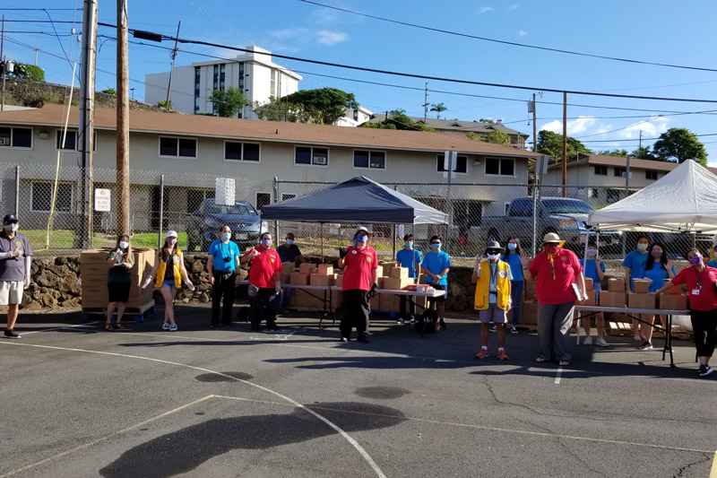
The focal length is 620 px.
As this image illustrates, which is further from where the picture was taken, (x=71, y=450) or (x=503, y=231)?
(x=503, y=231)

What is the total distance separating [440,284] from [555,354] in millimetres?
3095

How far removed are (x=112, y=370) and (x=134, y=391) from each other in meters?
1.16

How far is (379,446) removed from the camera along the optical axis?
542 centimetres

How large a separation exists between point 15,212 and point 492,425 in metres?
11.0

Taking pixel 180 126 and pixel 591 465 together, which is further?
pixel 180 126

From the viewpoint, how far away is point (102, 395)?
22.1 ft

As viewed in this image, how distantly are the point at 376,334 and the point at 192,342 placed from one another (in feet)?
10.7

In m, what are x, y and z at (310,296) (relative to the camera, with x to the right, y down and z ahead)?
(-1.06, 1.27, 13.88)

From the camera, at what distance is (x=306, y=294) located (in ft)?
45.6

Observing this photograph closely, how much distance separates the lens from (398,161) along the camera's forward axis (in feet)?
108

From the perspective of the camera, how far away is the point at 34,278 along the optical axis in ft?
44.8

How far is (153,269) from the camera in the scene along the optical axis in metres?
12.5

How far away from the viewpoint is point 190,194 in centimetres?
3019

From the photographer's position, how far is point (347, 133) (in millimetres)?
34656

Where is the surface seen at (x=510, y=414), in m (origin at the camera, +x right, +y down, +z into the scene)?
(1.58, 1.83, 6.49)

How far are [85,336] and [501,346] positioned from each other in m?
6.81

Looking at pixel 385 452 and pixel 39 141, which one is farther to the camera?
pixel 39 141

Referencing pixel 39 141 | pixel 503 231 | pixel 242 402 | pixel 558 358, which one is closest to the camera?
pixel 242 402

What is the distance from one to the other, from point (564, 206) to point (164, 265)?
1090 cm

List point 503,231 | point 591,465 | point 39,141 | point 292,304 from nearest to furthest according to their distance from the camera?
point 591,465, point 292,304, point 503,231, point 39,141

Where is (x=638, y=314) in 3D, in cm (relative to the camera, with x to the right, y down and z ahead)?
(494, 133, 1102)

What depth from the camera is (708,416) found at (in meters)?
6.63
